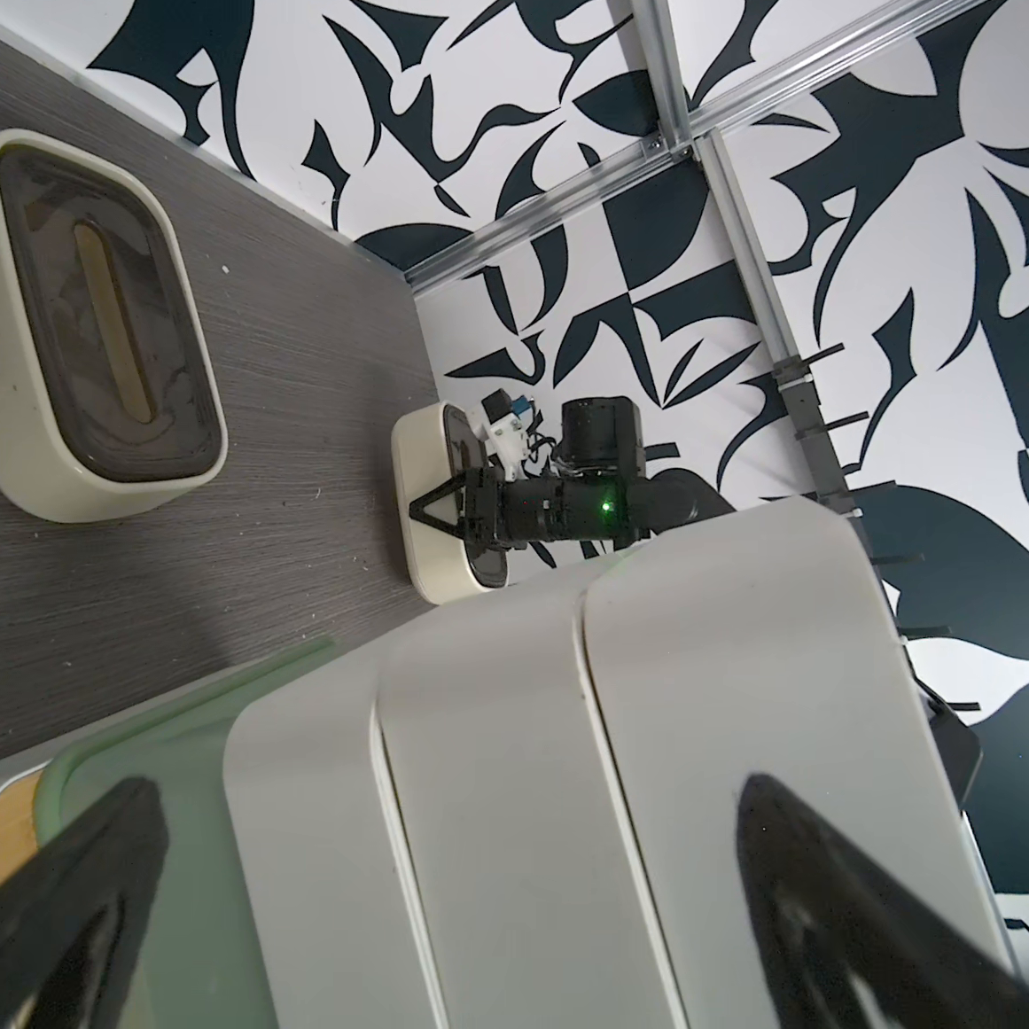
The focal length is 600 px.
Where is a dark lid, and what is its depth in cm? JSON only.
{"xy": [120, 354], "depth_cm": 34.2}
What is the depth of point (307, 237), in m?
0.696
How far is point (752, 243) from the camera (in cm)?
75.9
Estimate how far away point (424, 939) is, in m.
0.151
